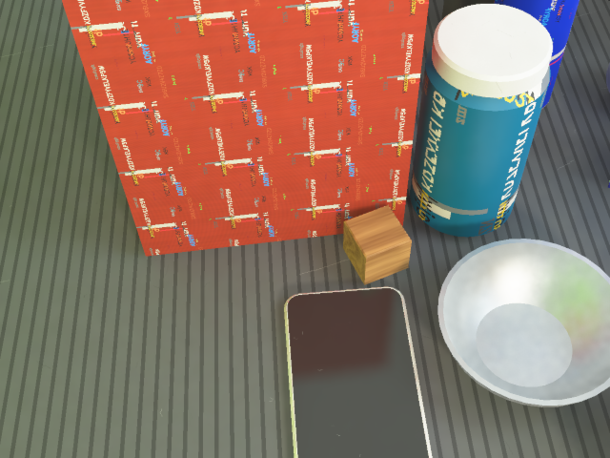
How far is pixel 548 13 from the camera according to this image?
1.650ft

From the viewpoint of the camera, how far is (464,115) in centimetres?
42.8

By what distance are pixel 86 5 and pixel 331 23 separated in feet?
0.373

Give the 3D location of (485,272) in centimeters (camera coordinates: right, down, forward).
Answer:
(10.8, 2.6, 47.5)

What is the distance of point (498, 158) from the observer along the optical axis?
0.451 m

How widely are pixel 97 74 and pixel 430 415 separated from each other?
0.832ft

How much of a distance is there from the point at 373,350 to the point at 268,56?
17.8 centimetres

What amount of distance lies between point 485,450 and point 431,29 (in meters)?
0.351

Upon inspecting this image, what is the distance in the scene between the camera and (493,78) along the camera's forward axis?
1.334 ft

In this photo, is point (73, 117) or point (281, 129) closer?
point (281, 129)

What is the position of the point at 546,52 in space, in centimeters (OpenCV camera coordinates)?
(12.6, -9.2, 41.6)

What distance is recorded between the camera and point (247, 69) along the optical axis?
0.399 metres

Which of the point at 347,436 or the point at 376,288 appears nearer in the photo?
the point at 347,436

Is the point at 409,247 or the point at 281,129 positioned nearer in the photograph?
the point at 281,129

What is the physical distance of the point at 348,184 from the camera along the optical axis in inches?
18.92

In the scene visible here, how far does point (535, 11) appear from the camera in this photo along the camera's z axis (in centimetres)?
50.3

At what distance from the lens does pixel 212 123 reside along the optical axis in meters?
0.426
